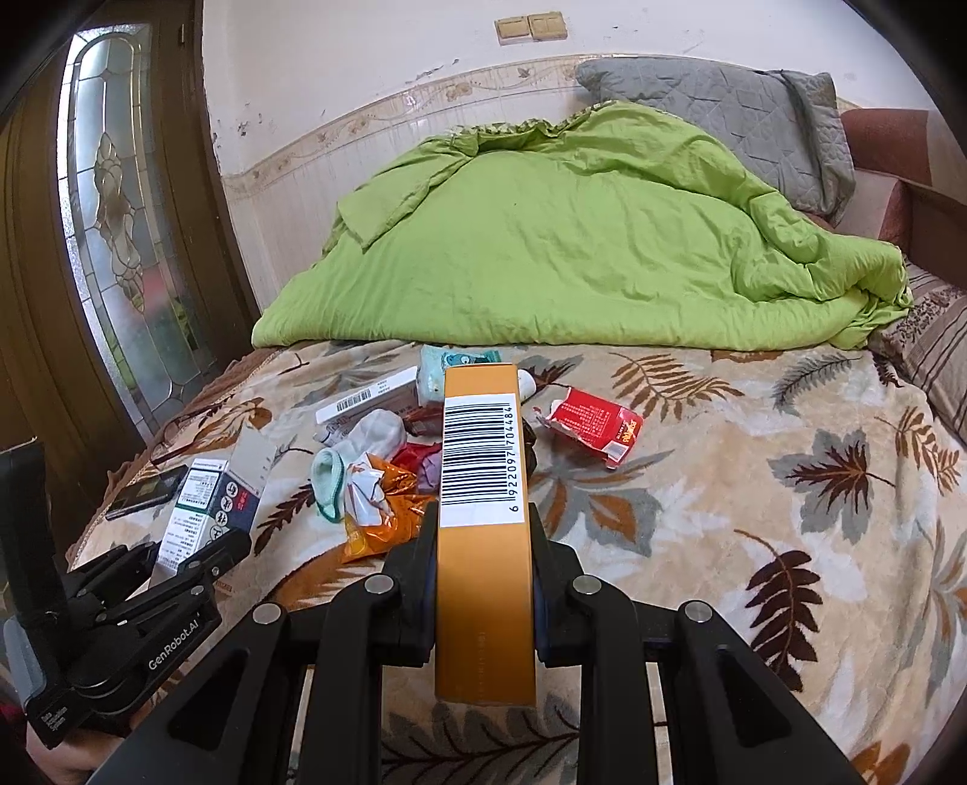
nearest to cam (the orange box seen at (484, 574)|the torn red carton seen at (596, 429)): the orange box
estimated width of the orange box seen at (484, 574): 2.3 cm
